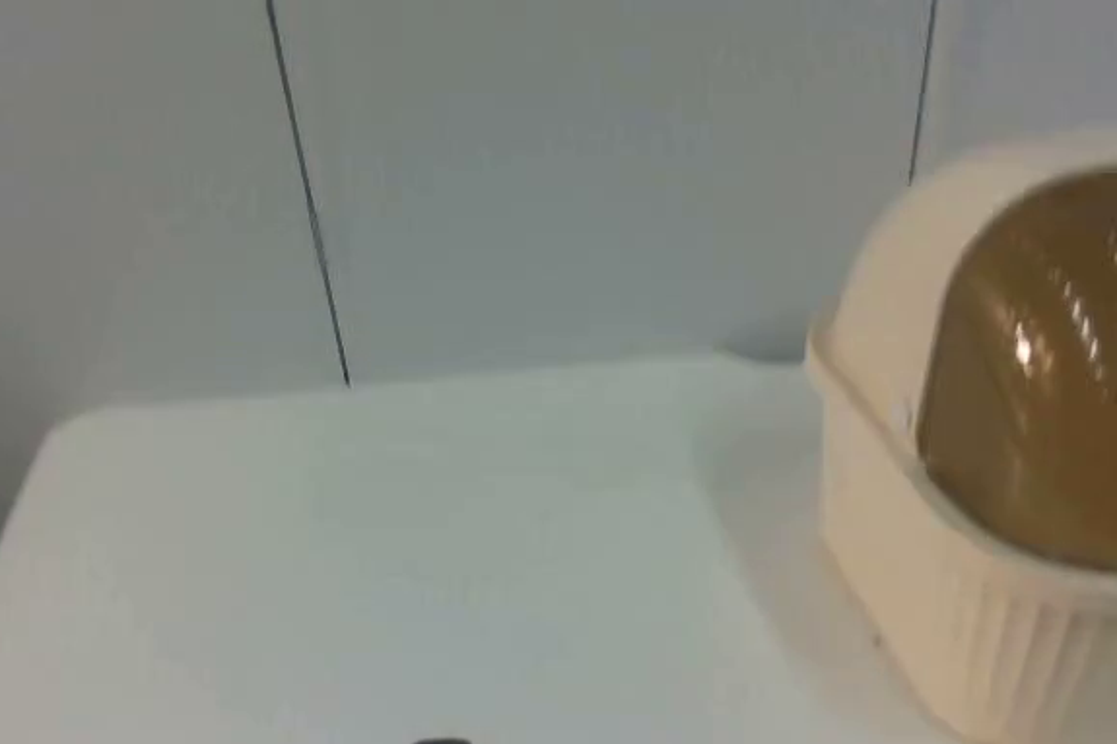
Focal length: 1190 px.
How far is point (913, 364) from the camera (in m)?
0.544
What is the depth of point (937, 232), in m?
0.532
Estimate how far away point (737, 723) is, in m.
0.594
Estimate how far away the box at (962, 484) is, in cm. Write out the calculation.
Actual size: about 26.6 cm
Opposite edges: (962, 158), (962, 739)
Size in pixels = 739 - 158 = 581 px
Distance = focal length * actual size / size in pixels = 1190 * 26.6 / 581 = 54.5 cm
